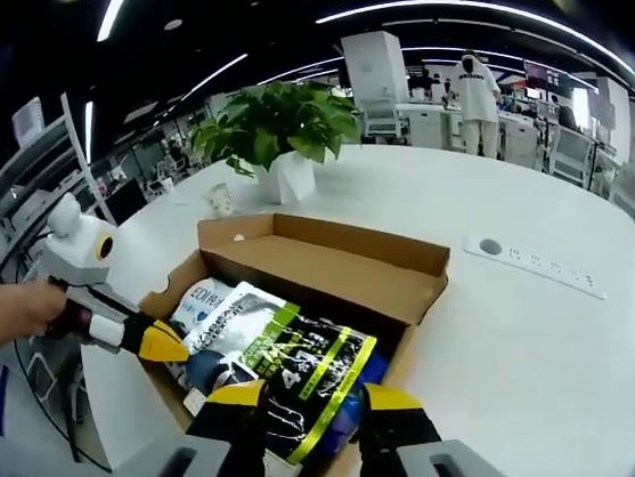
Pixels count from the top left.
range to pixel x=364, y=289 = 21 centimetres
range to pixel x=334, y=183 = 64 centimetres
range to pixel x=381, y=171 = 66 centimetres
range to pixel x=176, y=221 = 72 centimetres
